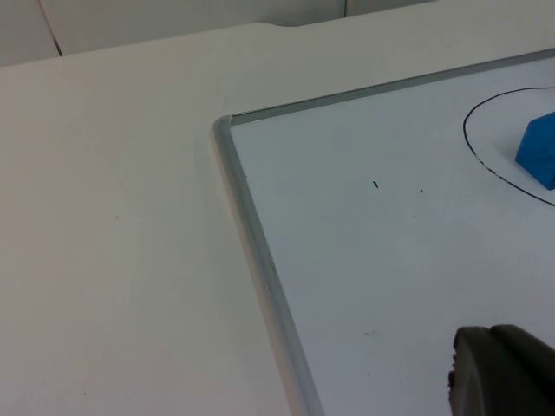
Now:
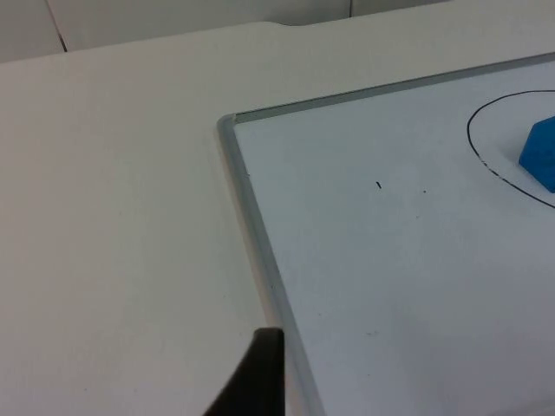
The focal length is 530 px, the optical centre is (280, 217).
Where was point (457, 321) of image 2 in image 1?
[455, 320]
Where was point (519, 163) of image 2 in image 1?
[516, 161]
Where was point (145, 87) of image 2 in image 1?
[140, 89]
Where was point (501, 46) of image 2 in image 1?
[496, 44]
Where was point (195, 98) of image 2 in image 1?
[191, 100]
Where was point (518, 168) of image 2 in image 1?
[514, 166]
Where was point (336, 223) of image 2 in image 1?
[333, 223]
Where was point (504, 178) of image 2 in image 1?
[501, 177]
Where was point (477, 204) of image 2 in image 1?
[474, 202]
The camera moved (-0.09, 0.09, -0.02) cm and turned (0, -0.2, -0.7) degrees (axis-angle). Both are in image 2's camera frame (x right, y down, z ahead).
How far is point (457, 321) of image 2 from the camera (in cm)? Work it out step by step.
Same point in image 1: (455, 320)
Lens distortion: small
Corrected for the turn = (455, 320) rotated by (0, 0.2, 0.7) degrees = (456, 322)
Parallax in x = 456 - 457 = -1 px, too small to triangulate
Depth ≈ 42.7 cm
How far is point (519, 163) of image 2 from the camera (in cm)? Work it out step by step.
Same point in image 1: (516, 161)
Lens distortion: small
Corrected for the turn = (516, 161) rotated by (0, 0.2, 0.7) degrees = (519, 164)
Parallax in y = 164 - 163 = 1 px, too small to triangulate
Depth ≈ 53.8 cm
